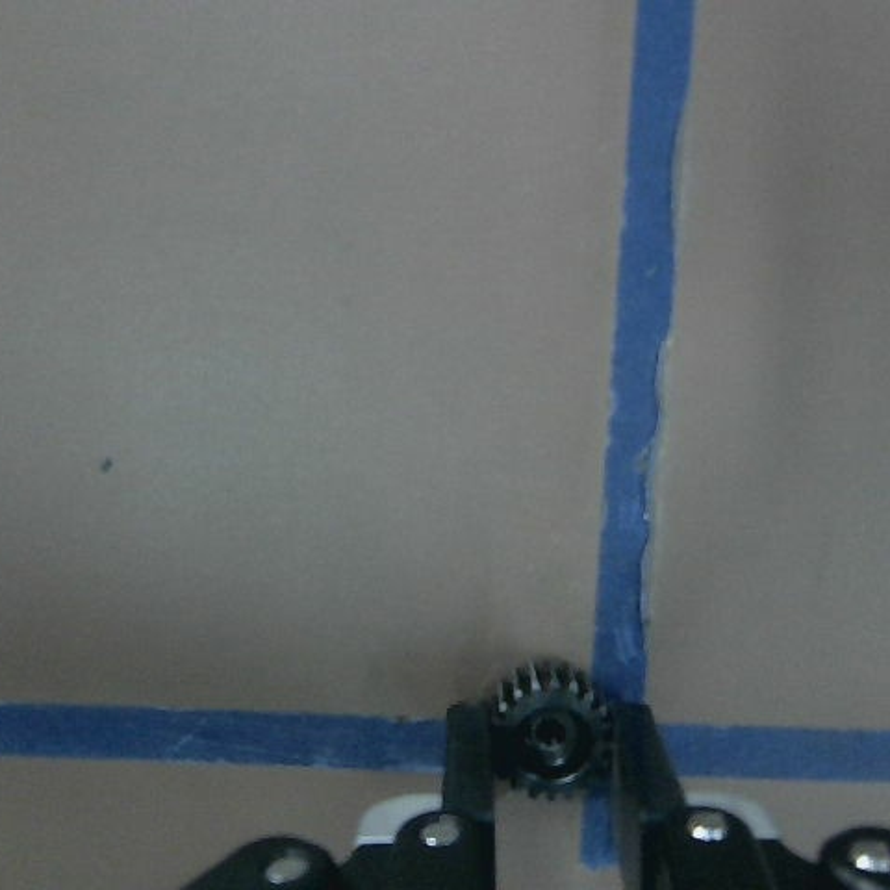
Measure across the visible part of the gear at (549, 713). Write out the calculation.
True span ≈ 2.2 cm
Endpoints: (546, 663), (556, 794)
Span in pixels = √((556 − 546)² + (794 − 663)²) = 131 px
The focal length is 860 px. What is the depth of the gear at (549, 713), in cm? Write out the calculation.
Distance from the camera = focal length × true span / span in pixels = 860 × 2.2 / 131 = 14.4 cm
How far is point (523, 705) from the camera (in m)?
0.151
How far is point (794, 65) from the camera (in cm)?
14.7
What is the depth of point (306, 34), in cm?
14.5
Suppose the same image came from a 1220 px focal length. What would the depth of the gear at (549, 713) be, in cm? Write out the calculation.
Distance from the camera = focal length × true span / span in pixels = 1220 × 2.2 / 131 = 20.5 cm
